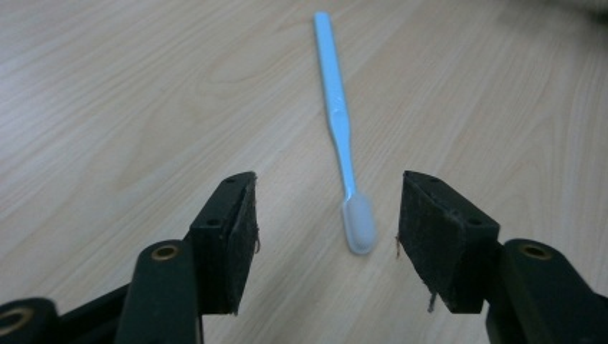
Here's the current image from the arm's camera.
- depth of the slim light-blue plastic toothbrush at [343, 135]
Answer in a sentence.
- The distance from the camera to the slim light-blue plastic toothbrush at [343, 135] is 18.0 centimeters.
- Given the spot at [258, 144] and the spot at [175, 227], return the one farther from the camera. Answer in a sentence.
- Of the spot at [258, 144] and the spot at [175, 227], the one farther from the camera is the spot at [258, 144].
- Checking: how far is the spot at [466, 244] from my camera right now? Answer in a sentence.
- The spot at [466, 244] has a depth from the camera of 6.9 centimeters.
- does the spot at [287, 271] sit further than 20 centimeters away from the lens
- no
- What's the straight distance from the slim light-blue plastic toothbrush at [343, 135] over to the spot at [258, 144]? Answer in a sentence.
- The distance from the slim light-blue plastic toothbrush at [343, 135] to the spot at [258, 144] is 4.9 centimeters.
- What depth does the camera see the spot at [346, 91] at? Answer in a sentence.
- In this image, the depth of the spot at [346, 91] is roughly 20.7 centimeters.
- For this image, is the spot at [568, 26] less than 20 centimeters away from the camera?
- no
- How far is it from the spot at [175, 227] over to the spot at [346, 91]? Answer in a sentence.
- distance from the spot at [175, 227] to the spot at [346, 91] is roughly 13.4 centimeters
